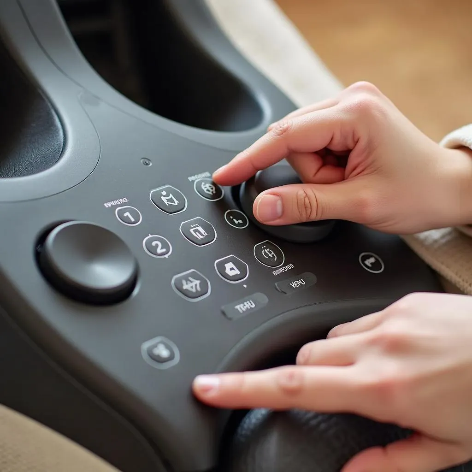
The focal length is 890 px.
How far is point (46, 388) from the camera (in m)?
0.354
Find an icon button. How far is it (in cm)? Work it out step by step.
Position in the image: (244, 306)
Edges: (223, 314), (267, 297)
Size in pixels = sqrt((267 - 223)^2 + (314 - 297)^2) = 47 px
True size ≈ 2.0 cm
Distance from the camera = focal length * true size / size in pixels = 890 * 2.0 / 47 = 37.9 cm
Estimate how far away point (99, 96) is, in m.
0.465
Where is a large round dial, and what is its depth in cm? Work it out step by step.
Position in the image: (88, 263)
Edges: (44, 242), (134, 285)
Size in pixels = sqrt((134 - 44)^2 + (285 - 242)^2) = 100 px
True size ≈ 4.2 cm
Distance from the camera = focal length * true size / size in pixels = 890 * 4.2 / 100 = 37.4 cm
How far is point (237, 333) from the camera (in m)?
0.382
